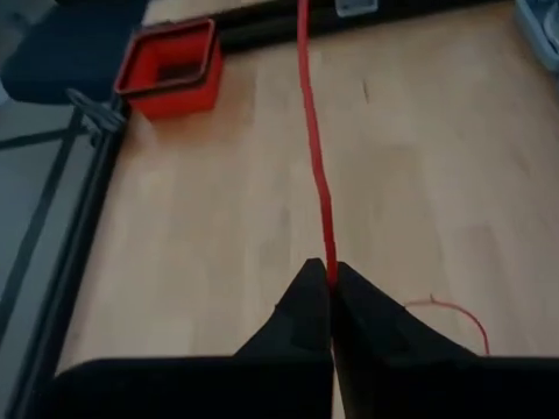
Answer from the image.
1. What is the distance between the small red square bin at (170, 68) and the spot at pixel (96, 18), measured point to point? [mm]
Estimated: 912mm.
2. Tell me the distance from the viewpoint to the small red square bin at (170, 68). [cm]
It's about 51.3cm away.
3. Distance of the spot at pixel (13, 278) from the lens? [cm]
Close to 146.2cm.
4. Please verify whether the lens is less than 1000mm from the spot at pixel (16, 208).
No
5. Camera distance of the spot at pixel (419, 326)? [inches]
2.6in, roughly.
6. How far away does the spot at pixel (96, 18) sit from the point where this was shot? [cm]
I'd say 120.6cm.
